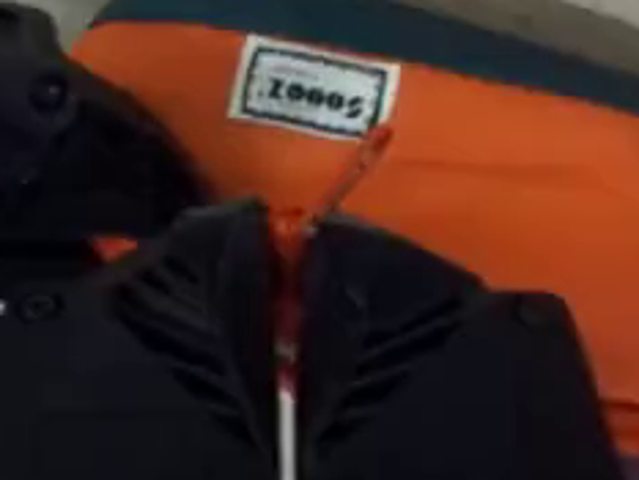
- the white label near column 305, row 91 grasp width: 0.019 m
- viewer distance to the white label near column 305, row 91: 0.234 m
- the white label near column 305, row 91 size along longest axis: 0.037 m
